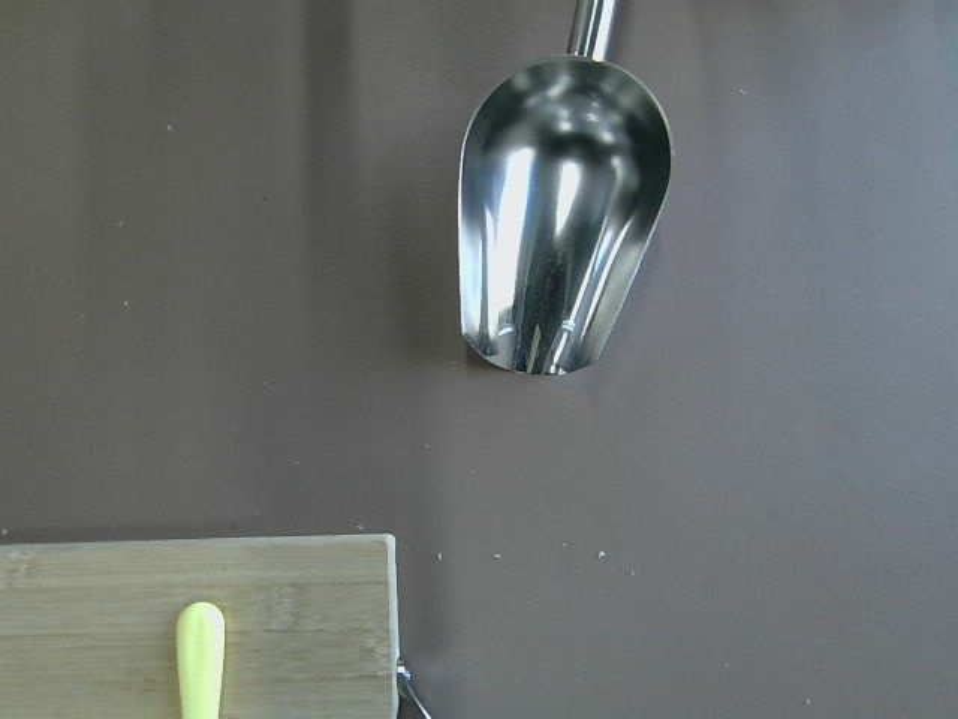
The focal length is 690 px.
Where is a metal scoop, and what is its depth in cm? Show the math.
Pixel: (563, 253)
Opposite edges: (565, 54), (565, 373)
Size in pixels = 373 - 54 = 319 px
True size ~ 14.8 cm
Distance = focal length * true size / size in pixels = 690 * 14.8 / 319 = 32.0 cm
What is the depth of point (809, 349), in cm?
35.0
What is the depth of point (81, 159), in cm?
37.1
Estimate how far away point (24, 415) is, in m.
0.363
